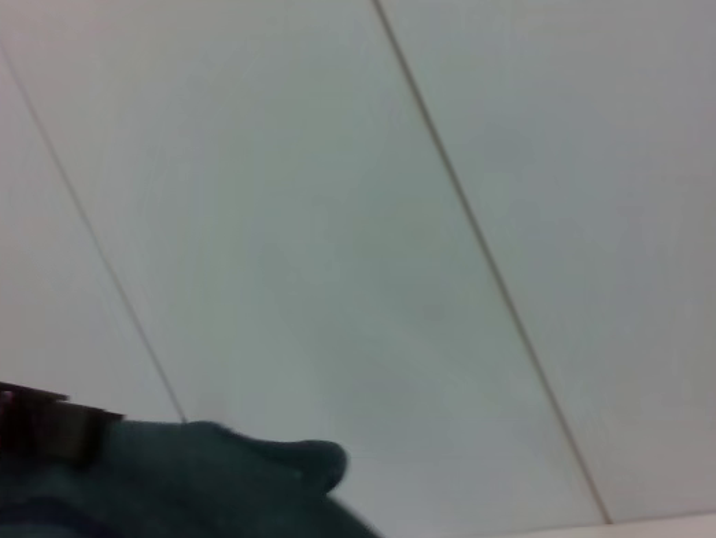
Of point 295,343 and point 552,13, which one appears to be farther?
point 295,343

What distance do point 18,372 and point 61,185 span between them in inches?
8.69

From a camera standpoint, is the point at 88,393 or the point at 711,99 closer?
the point at 711,99

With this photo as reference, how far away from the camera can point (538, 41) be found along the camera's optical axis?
1.352ft

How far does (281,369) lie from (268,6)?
0.833ft

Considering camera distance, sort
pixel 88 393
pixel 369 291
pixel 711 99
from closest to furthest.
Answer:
pixel 711 99, pixel 369 291, pixel 88 393

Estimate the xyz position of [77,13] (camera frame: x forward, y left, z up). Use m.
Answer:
(0.626, 0.208, 0.189)

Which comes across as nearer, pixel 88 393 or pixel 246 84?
pixel 246 84

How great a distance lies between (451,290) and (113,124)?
30.8 centimetres

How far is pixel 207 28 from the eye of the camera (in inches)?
21.59

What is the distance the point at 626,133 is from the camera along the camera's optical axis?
40.1 centimetres

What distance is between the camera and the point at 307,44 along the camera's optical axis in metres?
0.501

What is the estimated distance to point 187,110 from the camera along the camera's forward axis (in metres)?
0.587

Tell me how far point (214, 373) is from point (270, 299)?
106 millimetres

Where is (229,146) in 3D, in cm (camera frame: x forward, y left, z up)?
(57.1, 8.8, 8.4)

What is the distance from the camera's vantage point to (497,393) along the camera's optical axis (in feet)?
1.632

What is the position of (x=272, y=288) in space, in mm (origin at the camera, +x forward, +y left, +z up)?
(589, 61, -14)

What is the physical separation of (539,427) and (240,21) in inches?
12.24

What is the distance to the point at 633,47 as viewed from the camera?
386mm

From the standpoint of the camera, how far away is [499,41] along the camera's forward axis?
42.4 centimetres

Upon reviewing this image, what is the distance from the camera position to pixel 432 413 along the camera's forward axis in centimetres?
53.4

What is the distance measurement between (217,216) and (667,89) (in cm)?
33.0

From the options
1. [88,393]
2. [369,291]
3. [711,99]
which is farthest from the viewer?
[88,393]
